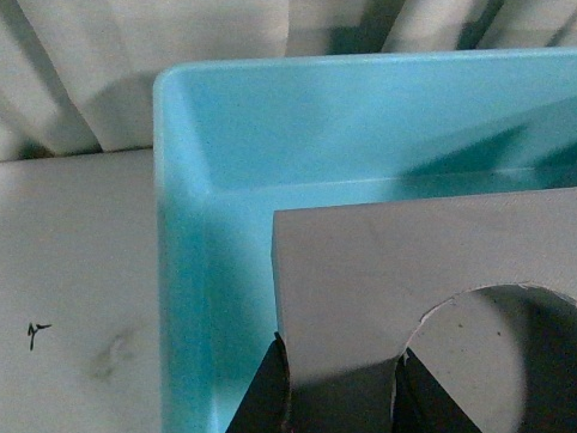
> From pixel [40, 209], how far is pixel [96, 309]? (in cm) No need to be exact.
7 cm
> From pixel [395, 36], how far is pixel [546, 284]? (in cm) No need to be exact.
18 cm
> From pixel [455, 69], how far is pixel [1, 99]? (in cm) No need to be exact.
23 cm
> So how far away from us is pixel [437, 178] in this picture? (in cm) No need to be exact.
31 cm
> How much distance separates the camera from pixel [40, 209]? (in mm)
288 mm
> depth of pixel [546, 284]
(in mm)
98 mm
